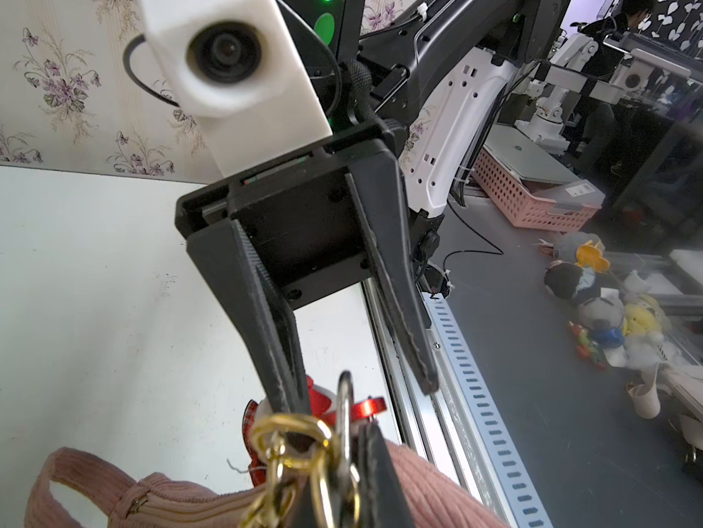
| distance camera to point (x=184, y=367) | 16.5 in |
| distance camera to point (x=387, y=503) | 2.7 in |
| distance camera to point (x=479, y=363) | 20.3 in |
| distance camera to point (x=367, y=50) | 10.5 in |
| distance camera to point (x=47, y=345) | 15.8 in |
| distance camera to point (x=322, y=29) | 7.2 in |
